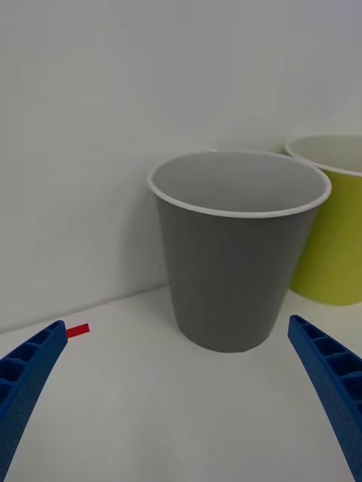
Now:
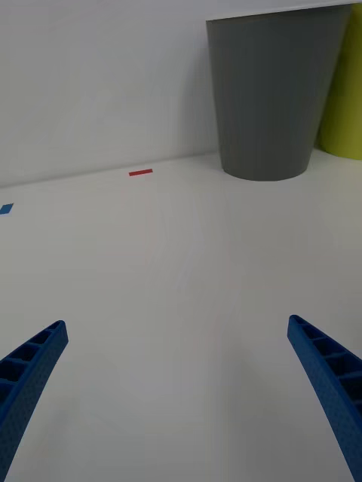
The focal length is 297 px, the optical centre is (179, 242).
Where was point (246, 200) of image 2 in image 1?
[213, 402]
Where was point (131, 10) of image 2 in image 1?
[49, 152]
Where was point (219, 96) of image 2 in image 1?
[170, 261]
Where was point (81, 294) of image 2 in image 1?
out of view
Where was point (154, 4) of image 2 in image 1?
[81, 144]
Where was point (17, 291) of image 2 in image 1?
out of view
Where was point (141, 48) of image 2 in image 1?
[65, 192]
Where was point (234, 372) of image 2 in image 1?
out of view
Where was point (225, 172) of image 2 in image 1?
[179, 329]
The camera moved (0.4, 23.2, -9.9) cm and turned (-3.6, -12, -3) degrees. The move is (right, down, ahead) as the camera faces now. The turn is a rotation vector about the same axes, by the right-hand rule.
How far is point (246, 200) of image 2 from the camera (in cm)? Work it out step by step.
Match in image 1: (213, 402)
Lens distortion: small
Without the rotation = (213, 402) rotated by (3.6, 12, 3) degrees = (268, 388)
Disparity in y = 388 - 200 = 188 px
Pixels from centre = 388 - 242 = 146 px
Depth = (focal length * move down - pixels from centre * move ahead) / disparity = (297 * 23.2 - 146 * (-9.9)) / 188 = (6890.4 - (-1445.4)) / 188 = 8335.8 / 188 = 44.3 cm
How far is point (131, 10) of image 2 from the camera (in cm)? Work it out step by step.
Match in image 1: (49, 152)
Lens distortion: small
Without the rotation = (49, 152) rotated by (3.6, 12, 3) degrees = (121, 133)
Disparity in y = 133 - 10 = 123 px
Pixels from centre = 133 - 242 = -109 px
Depth = (focal length * move down - pixels from centre * move ahead) / disparity = (297 * 23.2 - (-109) * (-9.9)) / 123 = (6890.4 - 1079.1) / 123 = 5811.3 / 123 = 47.2 cm
